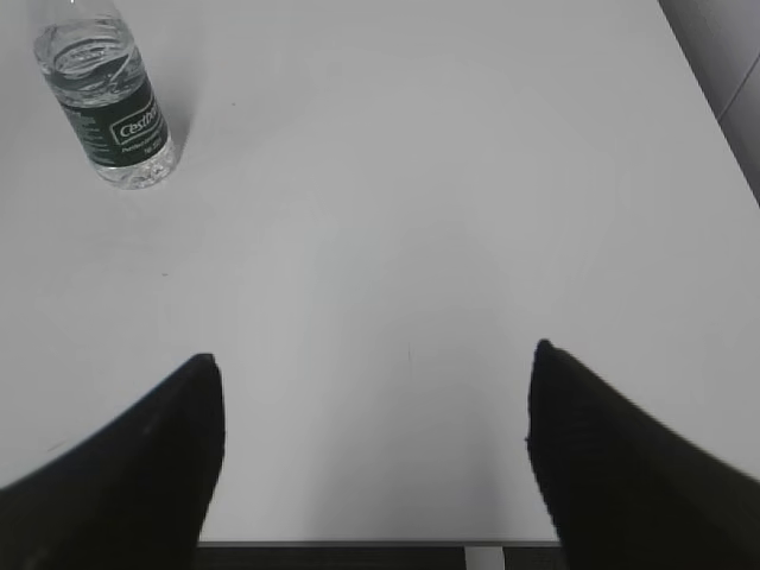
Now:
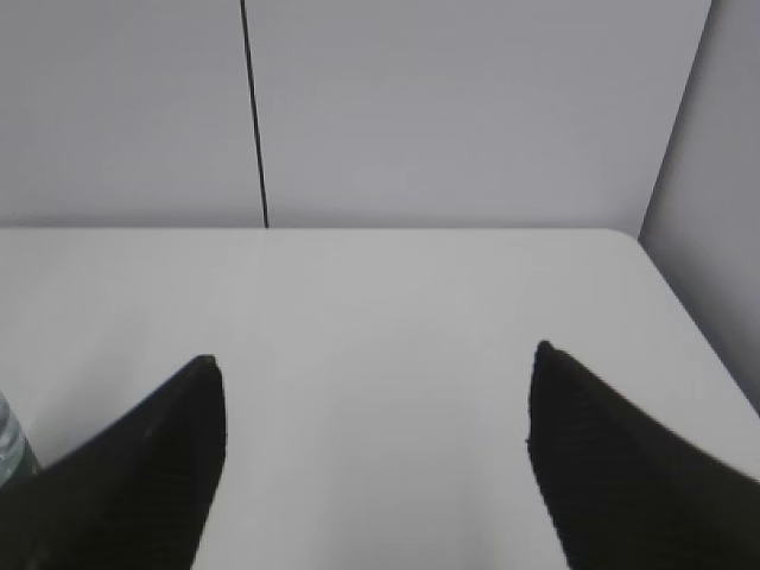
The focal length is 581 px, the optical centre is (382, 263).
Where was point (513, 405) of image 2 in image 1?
[490, 81]
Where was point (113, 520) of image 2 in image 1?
on the gripper
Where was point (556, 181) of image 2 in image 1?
out of view
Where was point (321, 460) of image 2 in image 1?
[337, 113]
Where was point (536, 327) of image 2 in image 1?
[517, 26]
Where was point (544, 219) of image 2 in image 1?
out of view
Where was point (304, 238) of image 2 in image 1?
out of view
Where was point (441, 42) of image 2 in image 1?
out of view
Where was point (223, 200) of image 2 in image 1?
out of view
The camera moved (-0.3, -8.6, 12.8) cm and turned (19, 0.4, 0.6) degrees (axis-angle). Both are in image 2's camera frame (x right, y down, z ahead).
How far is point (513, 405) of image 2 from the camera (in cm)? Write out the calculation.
Match in image 1: (490, 81)
Lens distortion: small
With the camera's turn undone = (490, 81) rotated by (-19, -0.4, -0.6) degrees = (480, 278)
Parallax in y = 278 − 405 = -127 px
Pixels from centre = 278 − 263 = 15 px
Depth = (focal length × move down − pixels from centre × move ahead) ÷ parallax = (581 × (-8.6) − 15 × 12.8) ÷ (-127) = (-4996.6 − 192) ÷ (-127) = -5188.6 ÷ (-127) = 40.9 cm
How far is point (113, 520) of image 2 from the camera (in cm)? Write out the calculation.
Match in image 1: it moves with the camera, so can't triangulate
Depth ≈ 7.3 cm
